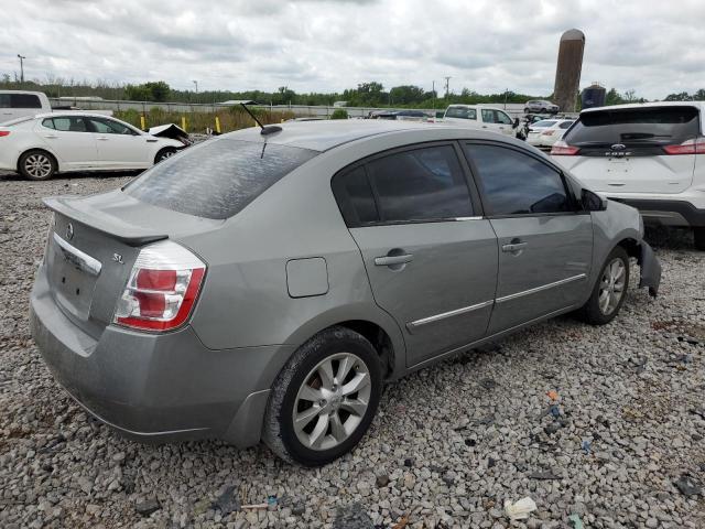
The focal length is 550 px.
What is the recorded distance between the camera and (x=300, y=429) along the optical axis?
8.20 ft

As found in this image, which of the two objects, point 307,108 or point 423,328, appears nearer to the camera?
point 423,328

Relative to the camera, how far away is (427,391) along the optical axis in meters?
3.40

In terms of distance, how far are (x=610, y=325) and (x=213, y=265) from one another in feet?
11.7

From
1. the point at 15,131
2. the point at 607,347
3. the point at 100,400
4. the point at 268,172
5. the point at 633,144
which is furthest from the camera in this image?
the point at 15,131

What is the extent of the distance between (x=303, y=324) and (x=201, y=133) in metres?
27.2

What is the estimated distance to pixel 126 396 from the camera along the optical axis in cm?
212

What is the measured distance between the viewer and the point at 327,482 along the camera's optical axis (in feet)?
8.46

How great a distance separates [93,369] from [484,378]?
237 cm

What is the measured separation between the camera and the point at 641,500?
247 cm

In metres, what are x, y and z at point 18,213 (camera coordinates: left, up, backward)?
(5.01, 0.77, -8.26)

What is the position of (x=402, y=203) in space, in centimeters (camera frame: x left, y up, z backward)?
(-26, 32, -285)

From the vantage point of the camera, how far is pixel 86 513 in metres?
2.34

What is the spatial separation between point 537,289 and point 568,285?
17.6 inches

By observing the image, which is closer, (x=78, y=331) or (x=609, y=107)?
(x=78, y=331)

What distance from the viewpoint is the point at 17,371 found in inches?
136

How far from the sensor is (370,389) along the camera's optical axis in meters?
2.73

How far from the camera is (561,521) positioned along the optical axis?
7.75 ft

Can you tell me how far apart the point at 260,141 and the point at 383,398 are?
1656 millimetres

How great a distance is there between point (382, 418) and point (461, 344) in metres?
0.63

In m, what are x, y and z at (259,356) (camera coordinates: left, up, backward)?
(0.38, -0.38, -2.26)

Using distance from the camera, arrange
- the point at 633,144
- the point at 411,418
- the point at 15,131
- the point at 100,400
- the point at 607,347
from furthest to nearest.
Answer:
the point at 15,131 → the point at 633,144 → the point at 607,347 → the point at 411,418 → the point at 100,400

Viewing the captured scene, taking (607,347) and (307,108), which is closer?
(607,347)
